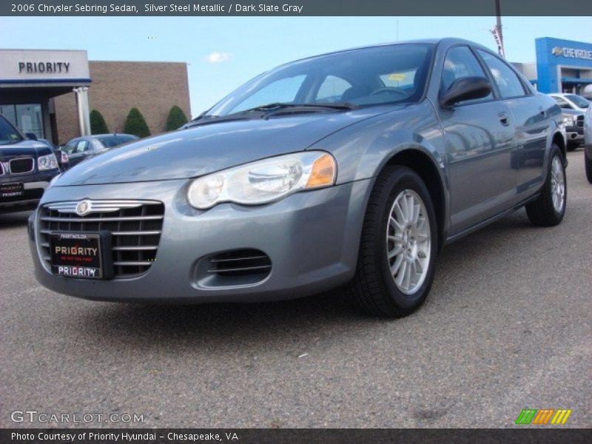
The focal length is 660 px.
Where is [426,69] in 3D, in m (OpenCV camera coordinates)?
(0.78, -0.91, 3.97)

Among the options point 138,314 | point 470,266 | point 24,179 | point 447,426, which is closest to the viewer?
point 447,426

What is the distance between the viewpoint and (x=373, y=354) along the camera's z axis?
9.36ft

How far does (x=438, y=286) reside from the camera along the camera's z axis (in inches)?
155

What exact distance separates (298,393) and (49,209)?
1.54 m

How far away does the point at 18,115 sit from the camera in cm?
3031

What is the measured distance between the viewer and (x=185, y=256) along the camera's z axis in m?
2.77

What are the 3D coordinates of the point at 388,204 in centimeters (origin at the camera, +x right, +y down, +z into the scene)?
(45, -8, 320)

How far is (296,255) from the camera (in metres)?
2.81

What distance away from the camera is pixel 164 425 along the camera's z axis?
230cm

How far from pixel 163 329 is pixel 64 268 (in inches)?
23.7

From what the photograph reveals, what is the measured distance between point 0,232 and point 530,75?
39185 mm

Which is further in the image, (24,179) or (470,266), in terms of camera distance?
(24,179)

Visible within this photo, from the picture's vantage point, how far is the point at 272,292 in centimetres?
283

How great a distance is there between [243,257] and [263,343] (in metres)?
0.47

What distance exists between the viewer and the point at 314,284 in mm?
2885

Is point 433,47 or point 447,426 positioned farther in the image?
point 433,47

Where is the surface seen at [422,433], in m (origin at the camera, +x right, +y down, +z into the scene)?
(0.41, 0.68, 2.14)

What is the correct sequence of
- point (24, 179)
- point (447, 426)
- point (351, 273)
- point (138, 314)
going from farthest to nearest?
point (24, 179) → point (138, 314) → point (351, 273) → point (447, 426)

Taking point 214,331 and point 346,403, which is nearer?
point 346,403

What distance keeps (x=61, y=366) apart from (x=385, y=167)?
1777 mm

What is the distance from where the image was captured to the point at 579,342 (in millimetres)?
2861

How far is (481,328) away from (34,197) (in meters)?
6.62
